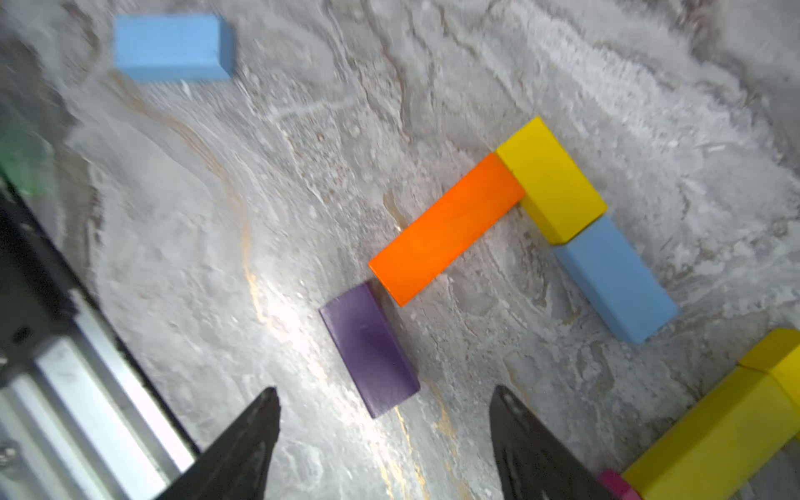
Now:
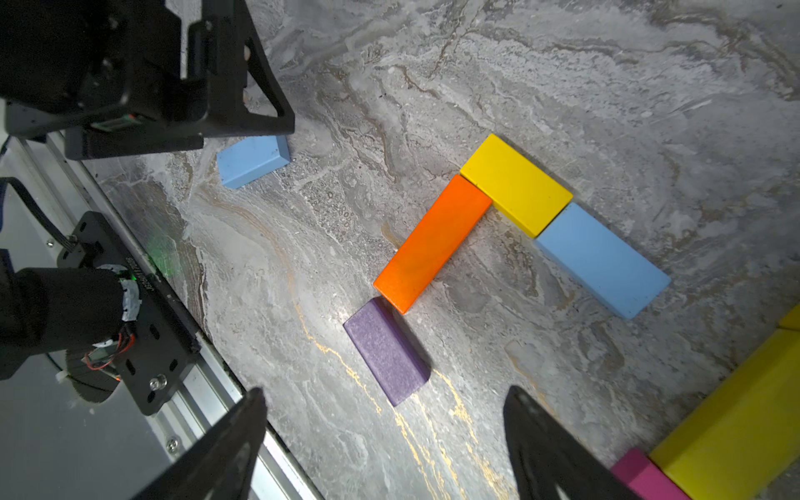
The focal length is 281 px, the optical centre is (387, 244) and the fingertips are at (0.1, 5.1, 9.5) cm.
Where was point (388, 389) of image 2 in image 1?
[369, 397]
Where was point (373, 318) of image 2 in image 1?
[361, 307]
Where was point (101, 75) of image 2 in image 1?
out of view
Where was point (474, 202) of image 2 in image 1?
[506, 191]
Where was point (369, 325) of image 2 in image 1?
[355, 314]
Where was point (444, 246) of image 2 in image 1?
[464, 234]
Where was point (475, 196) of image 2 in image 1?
[508, 184]
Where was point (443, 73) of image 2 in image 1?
[487, 32]
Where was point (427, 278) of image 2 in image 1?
[437, 268]
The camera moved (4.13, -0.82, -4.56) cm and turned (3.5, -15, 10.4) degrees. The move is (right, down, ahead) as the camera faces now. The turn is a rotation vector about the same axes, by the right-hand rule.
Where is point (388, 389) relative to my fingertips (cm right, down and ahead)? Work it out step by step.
In image 1: (369, 397)
Lens distortion: small
Without the rotation = (369, 397) rotated by (-3.5, 15, -10.4) degrees = (476, 419)
Disparity in x = 476 - 388 = 88 px
Pixels from centre = 476 - 387 = 89 px
Depth = (focal length * move right - pixels from centre * move ahead) / disparity = (281 * 4.13 - 89 * (-4.56)) / 88 = (1160.53 - (-405.84)) / 88 = 1566.37 / 88 = 17.8 cm
Right of the camera ≈ 0.1 cm
Down from the camera ≈ 8.6 cm
From the fingertips = (right, down, depth) - fingertips = (0.1, 8.6, 17.8) - (0.1, 5.1, 9.5) = (0.0, 3.5, 8.3) cm
Between the fingers? no
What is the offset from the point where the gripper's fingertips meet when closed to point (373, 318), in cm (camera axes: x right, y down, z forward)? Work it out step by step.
In image 1: (361, 307)
Lens distortion: small
Without the rotation = (361, 307) rotated by (-3.5, 15, -10.4) degrees = (449, 323)
Disparity in x = 449 - 373 = 76 px
Pixels from centre = 449 - 387 = 62 px
Depth = (focal length * move right - pixels from centre * move ahead) / disparity = (281 * 4.13 - 62 * (-4.56)) / 76 = (1160.53 - (-282.72)) / 76 = 1443.25 / 76 = 19.0 cm
Right of the camera ≈ -1.0 cm
Down from the camera ≈ 4.7 cm
From the fingertips = (right, down, depth) - fingertips = (-1.0, 4.7, 19.0) - (0.1, 5.1, 9.5) = (-1.1, -0.4, 9.5) cm
Between the fingers? no
